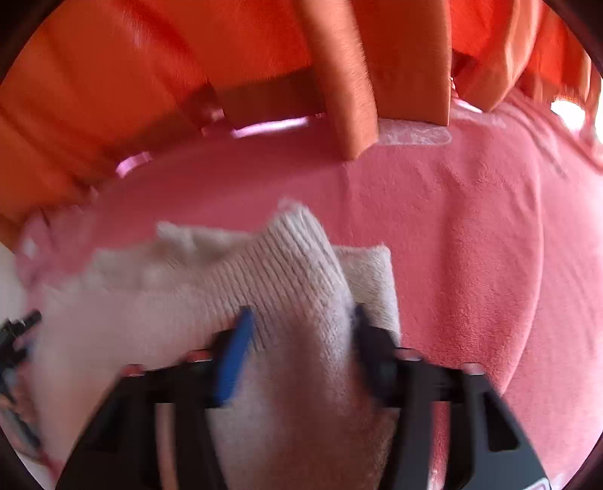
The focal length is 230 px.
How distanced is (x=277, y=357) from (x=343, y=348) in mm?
37

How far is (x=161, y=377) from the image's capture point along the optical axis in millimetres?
67

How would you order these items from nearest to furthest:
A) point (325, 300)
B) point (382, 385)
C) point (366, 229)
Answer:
point (382, 385) → point (325, 300) → point (366, 229)

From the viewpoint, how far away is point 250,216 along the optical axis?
7.43 inches

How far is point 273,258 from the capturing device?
11.9cm

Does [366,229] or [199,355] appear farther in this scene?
[366,229]

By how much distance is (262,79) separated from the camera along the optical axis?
0.713 ft

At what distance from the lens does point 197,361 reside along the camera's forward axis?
2.94 inches

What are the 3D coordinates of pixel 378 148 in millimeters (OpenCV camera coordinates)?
(71, -100, 200)

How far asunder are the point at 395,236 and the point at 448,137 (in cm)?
14.9

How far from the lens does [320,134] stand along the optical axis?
0.759ft

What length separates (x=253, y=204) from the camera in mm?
195

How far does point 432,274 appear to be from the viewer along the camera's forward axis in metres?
0.128

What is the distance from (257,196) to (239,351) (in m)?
0.144

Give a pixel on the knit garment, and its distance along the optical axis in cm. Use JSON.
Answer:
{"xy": [286, 264], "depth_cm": 11.6}

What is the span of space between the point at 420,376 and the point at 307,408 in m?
0.058

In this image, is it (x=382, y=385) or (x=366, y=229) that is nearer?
(x=382, y=385)

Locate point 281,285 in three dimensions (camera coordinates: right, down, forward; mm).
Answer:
(-12, 16, 115)
